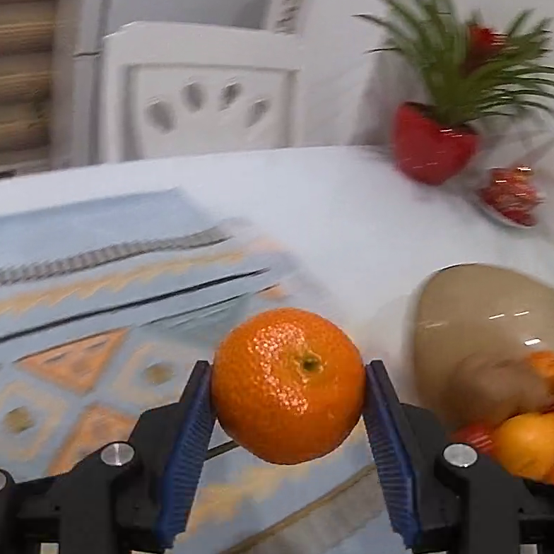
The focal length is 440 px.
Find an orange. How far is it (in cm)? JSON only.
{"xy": [288, 376], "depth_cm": 10.3}
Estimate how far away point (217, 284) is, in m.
0.360
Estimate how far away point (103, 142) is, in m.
0.577
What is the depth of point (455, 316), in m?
0.374
